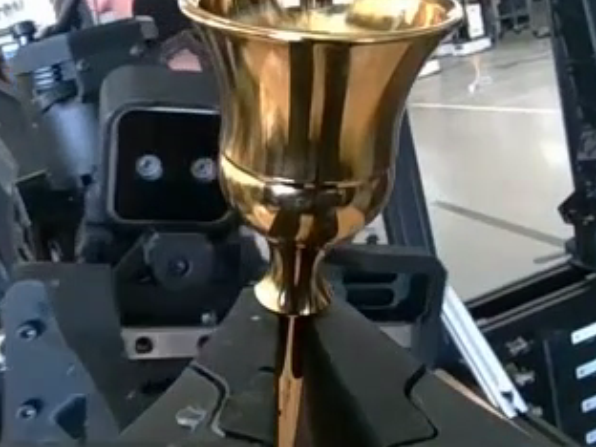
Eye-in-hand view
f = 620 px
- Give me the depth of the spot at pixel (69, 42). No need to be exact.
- About 0.24 meters.
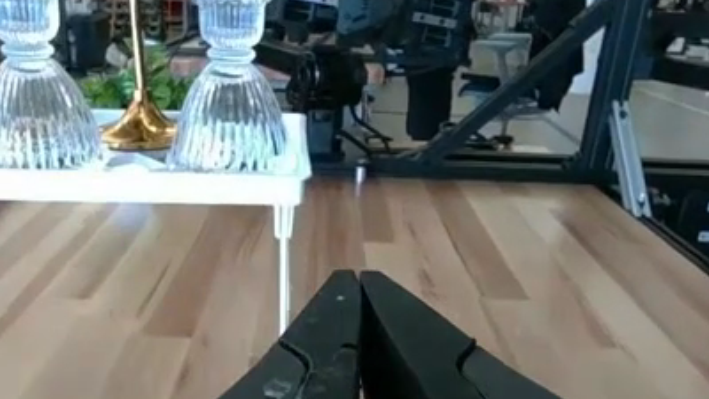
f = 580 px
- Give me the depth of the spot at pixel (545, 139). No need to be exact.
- About 0.95 meters.
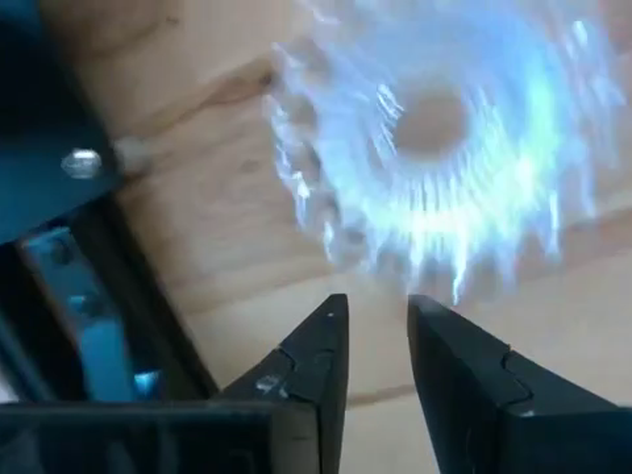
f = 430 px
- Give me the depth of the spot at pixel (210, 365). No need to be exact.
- About 0.18 meters.
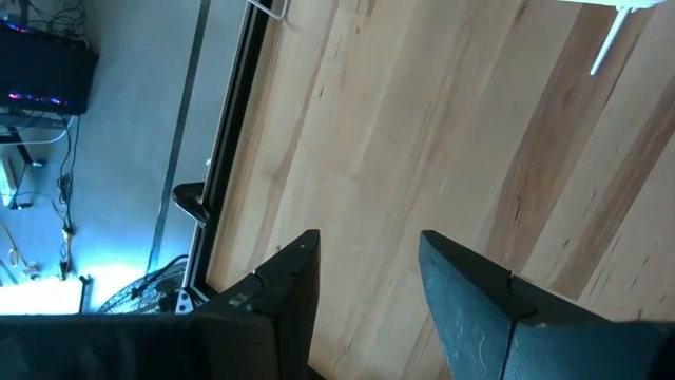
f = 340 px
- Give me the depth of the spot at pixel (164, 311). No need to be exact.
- About 1.39 meters.
